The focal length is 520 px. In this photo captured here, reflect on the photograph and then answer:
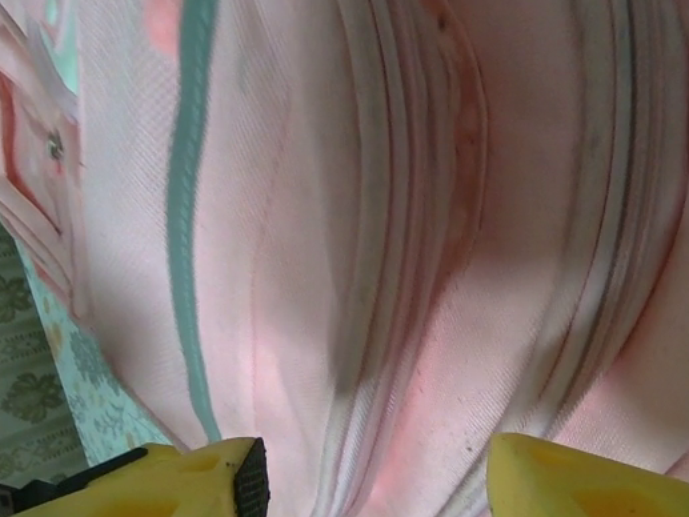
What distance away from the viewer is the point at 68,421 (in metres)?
0.728

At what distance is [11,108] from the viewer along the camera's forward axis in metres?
0.277

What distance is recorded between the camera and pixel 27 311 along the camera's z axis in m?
0.738

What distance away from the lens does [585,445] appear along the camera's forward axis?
110 millimetres

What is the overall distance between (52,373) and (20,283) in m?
0.135

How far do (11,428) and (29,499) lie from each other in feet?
1.762

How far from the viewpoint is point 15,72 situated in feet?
0.841

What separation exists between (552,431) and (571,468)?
0.039 metres

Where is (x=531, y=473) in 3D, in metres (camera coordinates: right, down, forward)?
(0.027, 0.031, 0.072)

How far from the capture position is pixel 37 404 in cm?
71.3

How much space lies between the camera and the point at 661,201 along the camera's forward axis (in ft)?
0.287

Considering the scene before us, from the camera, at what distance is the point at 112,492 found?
0.236 ft

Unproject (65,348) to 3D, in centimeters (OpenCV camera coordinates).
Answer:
(-32.3, 10.4, 61.5)

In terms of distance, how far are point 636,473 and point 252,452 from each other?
0.189 feet

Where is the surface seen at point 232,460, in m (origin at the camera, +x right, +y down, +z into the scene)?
(-0.017, 0.031, 0.081)

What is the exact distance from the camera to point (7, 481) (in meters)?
0.669
